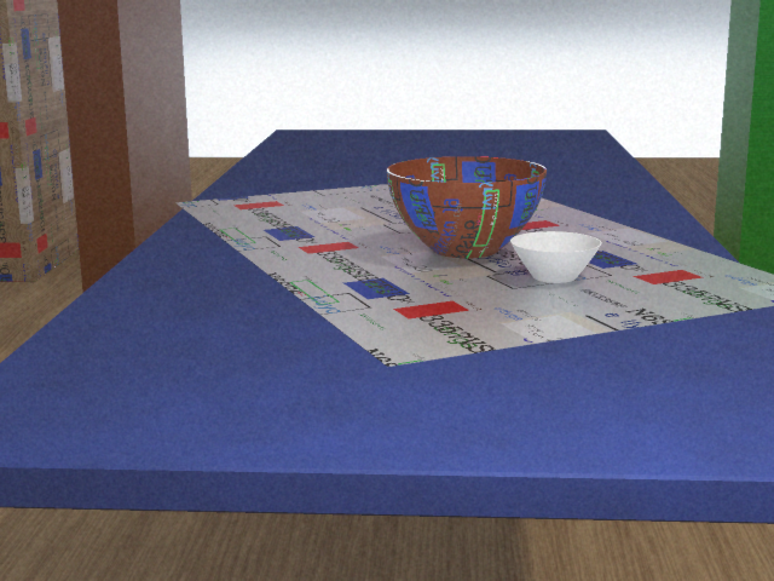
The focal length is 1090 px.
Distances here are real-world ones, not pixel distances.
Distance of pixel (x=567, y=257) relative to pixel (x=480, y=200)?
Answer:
10.9 centimetres.
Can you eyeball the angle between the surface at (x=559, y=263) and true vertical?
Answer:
32 degrees.
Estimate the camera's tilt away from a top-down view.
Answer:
74 degrees.
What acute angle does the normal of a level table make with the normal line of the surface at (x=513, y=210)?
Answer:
70 degrees.
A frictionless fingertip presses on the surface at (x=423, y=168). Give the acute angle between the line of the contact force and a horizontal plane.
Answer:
7 degrees.
